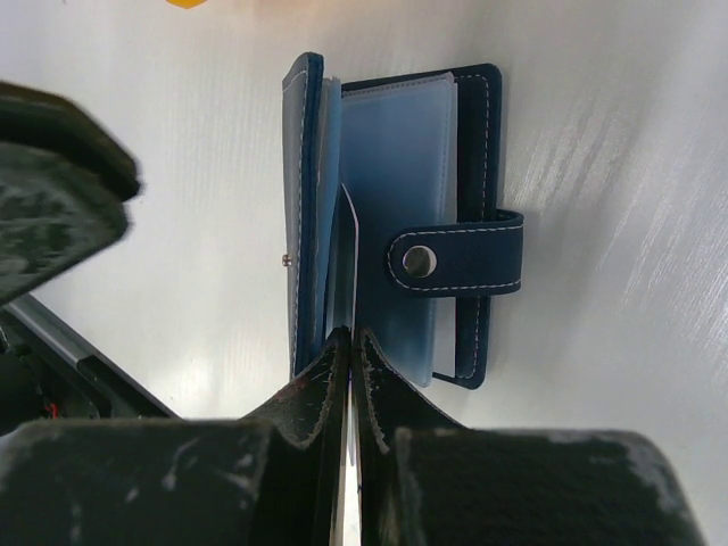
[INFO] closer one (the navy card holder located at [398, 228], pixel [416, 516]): pixel [416, 516]
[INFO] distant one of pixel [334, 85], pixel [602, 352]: pixel [602, 352]
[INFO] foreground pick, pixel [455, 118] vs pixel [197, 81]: pixel [455, 118]
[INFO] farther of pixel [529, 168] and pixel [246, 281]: pixel [246, 281]
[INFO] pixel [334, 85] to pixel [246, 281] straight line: 0.13 m
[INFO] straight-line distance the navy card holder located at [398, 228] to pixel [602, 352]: 0.07 m
